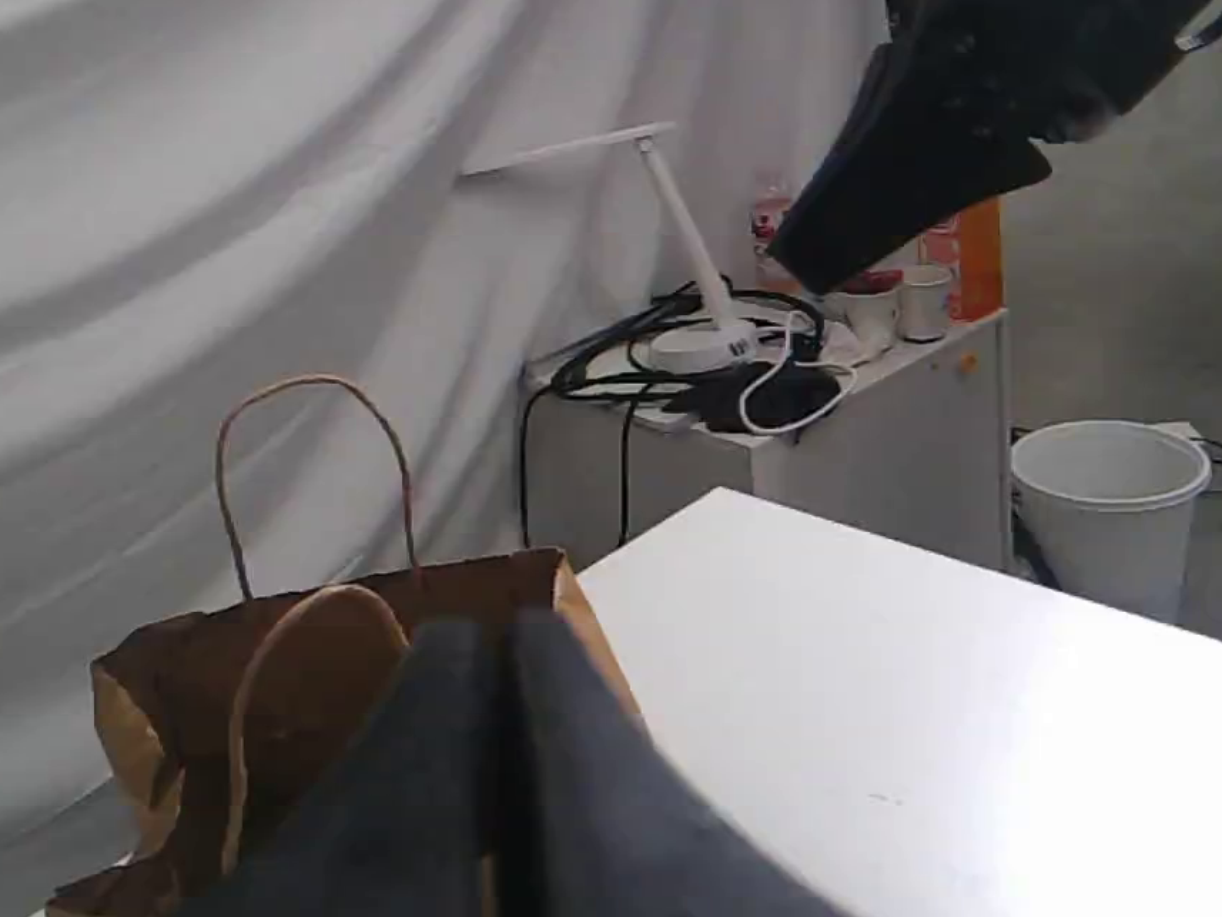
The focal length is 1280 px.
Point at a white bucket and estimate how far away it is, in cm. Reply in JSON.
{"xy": [1112, 477], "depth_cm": 214.0}
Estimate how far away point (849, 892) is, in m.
0.689
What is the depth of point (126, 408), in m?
1.284
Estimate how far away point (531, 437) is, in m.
2.058
